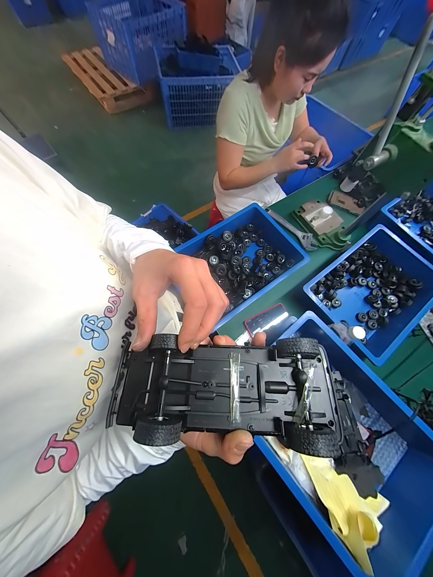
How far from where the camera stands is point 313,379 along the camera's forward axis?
0.564 ft

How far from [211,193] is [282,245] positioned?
1.349 meters

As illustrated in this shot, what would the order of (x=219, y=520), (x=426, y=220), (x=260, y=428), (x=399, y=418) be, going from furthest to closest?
(x=219, y=520) > (x=426, y=220) > (x=399, y=418) > (x=260, y=428)

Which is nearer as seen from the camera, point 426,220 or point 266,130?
point 266,130

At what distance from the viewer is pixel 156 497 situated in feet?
3.608

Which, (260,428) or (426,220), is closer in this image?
(260,428)

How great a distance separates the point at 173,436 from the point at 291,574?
72.88 inches

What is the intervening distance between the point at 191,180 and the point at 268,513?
2.716 meters

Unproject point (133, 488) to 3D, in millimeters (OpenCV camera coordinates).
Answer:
(-509, 1233, 1125)

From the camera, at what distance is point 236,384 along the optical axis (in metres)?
0.174

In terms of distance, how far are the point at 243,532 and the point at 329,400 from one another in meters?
1.587

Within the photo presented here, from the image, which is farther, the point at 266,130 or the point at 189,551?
the point at 189,551

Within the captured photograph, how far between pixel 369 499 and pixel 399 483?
88 mm

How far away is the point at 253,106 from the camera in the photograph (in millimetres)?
673

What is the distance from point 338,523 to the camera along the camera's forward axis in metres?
0.371

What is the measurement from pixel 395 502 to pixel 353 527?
0.500 feet

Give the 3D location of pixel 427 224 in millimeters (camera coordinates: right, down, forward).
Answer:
(982, -297, 849)

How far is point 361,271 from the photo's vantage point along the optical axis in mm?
740

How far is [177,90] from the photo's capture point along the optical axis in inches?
76.58

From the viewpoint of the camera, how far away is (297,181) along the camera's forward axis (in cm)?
107.2

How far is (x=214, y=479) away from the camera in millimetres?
1108

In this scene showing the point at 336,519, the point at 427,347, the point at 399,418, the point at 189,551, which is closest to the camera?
the point at 336,519

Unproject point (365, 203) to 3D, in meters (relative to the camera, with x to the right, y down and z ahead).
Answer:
(0.685, -0.389, 0.837)
